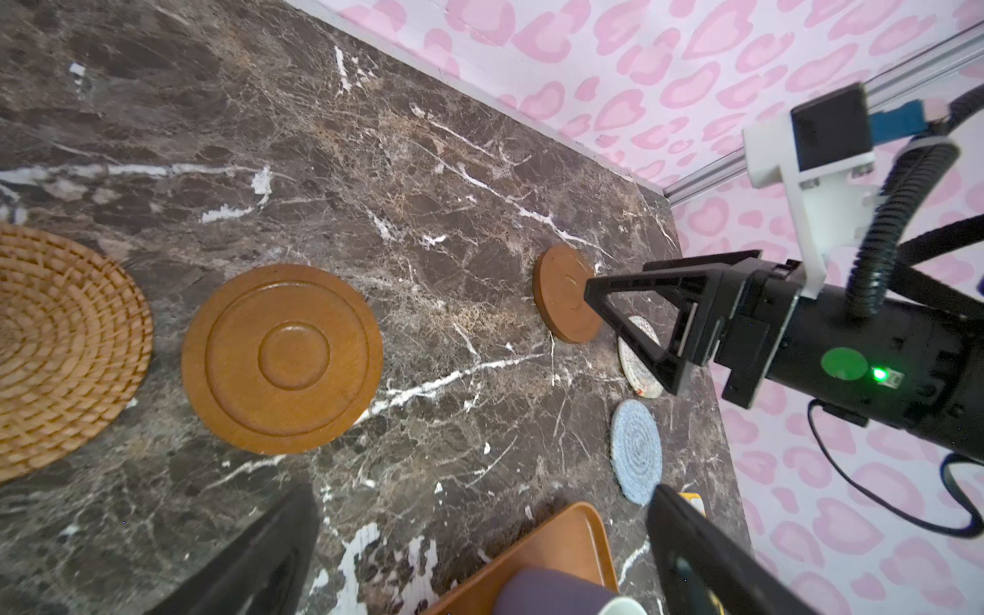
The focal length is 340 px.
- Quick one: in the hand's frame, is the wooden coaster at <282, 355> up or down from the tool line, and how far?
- down 3.2 cm
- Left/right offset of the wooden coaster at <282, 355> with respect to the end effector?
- left 11.9 cm
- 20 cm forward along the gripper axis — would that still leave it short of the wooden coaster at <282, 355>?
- no
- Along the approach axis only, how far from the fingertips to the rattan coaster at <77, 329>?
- about 8.3 cm
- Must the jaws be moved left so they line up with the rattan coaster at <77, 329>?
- yes
